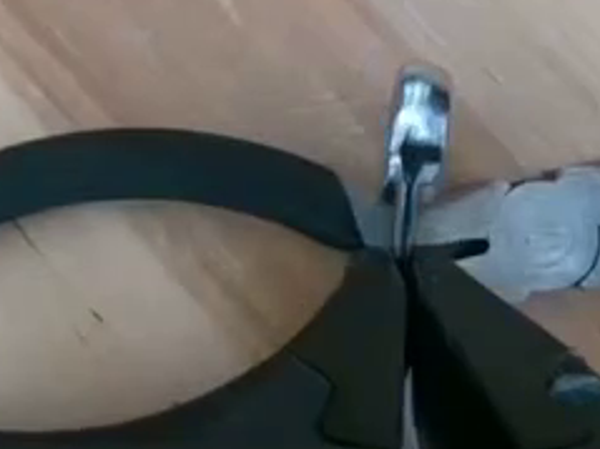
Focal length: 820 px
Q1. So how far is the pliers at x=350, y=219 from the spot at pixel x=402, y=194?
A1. 0.009 m.

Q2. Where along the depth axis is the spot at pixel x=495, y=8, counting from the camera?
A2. 0.124 m.

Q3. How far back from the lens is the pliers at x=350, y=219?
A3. 0.120 m.

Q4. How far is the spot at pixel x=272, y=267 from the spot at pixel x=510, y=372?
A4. 0.061 m.

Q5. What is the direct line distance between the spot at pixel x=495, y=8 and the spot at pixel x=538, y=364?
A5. 0.070 m.

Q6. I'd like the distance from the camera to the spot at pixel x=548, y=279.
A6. 0.117 m.

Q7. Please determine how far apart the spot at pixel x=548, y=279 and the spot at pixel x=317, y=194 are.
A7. 0.036 m.

